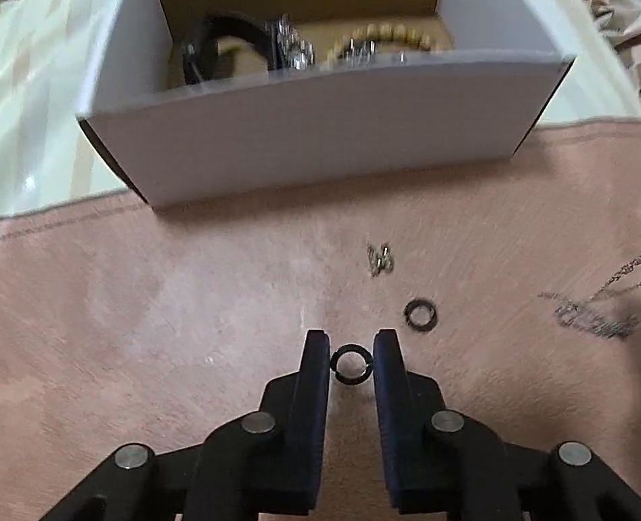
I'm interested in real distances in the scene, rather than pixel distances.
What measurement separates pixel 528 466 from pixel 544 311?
0.112m

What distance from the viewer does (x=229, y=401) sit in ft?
0.498

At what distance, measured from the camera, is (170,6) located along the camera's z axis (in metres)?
0.189

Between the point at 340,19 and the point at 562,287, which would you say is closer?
the point at 562,287

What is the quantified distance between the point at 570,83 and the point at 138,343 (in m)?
0.272

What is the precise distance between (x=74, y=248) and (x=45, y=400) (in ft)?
0.237

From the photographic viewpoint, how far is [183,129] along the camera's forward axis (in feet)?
0.430

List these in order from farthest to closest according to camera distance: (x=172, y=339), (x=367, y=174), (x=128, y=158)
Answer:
(x=367, y=174) → (x=172, y=339) → (x=128, y=158)

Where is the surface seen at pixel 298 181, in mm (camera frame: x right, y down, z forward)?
(-10, -34, 179)

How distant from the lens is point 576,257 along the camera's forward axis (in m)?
0.168

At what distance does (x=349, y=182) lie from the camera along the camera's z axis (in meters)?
0.182

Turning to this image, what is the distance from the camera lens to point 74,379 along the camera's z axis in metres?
0.154

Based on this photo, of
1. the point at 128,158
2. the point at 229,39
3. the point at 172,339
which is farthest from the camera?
the point at 229,39

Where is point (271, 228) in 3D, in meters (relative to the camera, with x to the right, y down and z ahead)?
(-0.021, -0.013, 0.176)

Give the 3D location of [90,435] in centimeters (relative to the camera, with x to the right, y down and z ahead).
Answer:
(-9.8, 7.5, 14.6)

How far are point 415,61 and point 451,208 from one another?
0.076 m

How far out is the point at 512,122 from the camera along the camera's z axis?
15.7cm

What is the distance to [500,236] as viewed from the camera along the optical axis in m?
0.172

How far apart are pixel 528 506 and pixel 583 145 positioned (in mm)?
198

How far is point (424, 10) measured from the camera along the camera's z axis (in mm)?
219

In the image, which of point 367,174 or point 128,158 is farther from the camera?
point 367,174

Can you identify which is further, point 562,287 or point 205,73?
point 205,73

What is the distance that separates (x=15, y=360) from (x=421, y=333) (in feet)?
0.611
